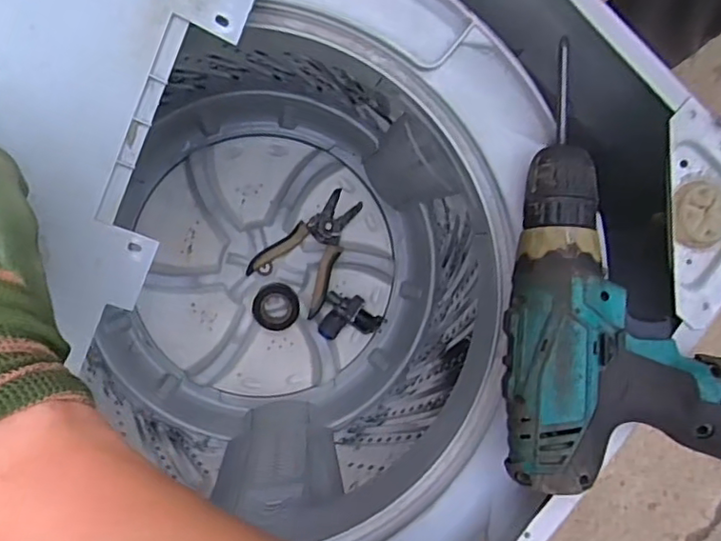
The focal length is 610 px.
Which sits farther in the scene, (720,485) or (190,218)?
(720,485)

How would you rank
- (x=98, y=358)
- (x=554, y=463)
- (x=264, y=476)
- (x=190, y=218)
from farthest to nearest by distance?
(x=190, y=218) > (x=98, y=358) > (x=264, y=476) > (x=554, y=463)

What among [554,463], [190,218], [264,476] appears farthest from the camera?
[190,218]

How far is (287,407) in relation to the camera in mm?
775

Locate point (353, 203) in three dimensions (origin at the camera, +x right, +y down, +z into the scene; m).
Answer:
(-0.009, -0.085, 0.770)

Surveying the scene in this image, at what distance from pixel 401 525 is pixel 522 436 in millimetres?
120

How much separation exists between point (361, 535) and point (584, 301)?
0.209 m

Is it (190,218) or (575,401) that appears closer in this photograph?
(575,401)

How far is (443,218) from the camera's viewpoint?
685 millimetres

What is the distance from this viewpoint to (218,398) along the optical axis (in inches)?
30.02

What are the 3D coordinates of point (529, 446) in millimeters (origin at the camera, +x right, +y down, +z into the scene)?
(90, 93, 322)

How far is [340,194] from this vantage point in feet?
2.525

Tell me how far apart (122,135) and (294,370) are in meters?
0.493

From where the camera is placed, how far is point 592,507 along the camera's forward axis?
3.972 ft

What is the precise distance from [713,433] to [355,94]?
1.612 feet

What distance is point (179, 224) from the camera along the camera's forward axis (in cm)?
75.2

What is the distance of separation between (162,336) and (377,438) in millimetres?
308

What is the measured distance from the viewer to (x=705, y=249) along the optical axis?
36.4 centimetres

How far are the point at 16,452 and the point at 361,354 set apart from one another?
59.9 centimetres

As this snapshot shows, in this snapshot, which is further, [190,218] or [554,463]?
[190,218]

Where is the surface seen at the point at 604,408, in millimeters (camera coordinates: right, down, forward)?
(129, 73, 321)

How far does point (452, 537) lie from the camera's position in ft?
1.263

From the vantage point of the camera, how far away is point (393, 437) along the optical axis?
592 millimetres
